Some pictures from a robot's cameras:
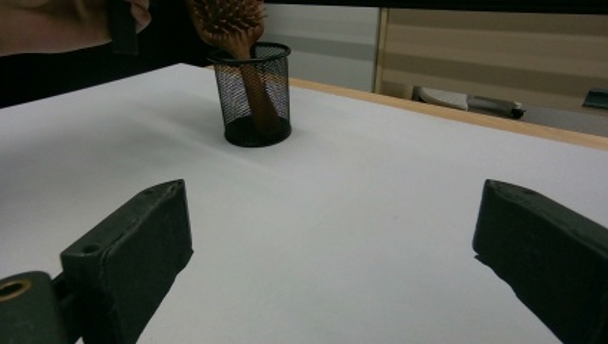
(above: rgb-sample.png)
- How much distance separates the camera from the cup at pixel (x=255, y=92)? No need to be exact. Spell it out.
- thirty-two centimetres
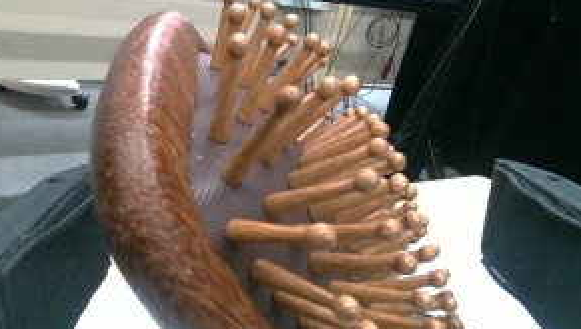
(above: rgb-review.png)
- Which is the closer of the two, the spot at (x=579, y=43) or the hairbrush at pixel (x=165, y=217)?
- the hairbrush at pixel (x=165, y=217)
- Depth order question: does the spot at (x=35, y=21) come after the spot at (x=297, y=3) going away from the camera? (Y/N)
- N
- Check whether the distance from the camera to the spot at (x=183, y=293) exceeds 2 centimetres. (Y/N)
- Y
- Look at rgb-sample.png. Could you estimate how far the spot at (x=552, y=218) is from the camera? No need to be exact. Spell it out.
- seven centimetres
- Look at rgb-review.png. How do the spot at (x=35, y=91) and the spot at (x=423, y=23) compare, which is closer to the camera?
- the spot at (x=423, y=23)
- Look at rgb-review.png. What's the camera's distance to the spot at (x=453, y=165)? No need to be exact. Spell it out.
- one hundred fifty-four centimetres
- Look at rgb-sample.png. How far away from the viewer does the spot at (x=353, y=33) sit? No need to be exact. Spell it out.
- one hundred forty-seven centimetres
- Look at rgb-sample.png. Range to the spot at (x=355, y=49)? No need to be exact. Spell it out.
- one hundred fifty-one centimetres
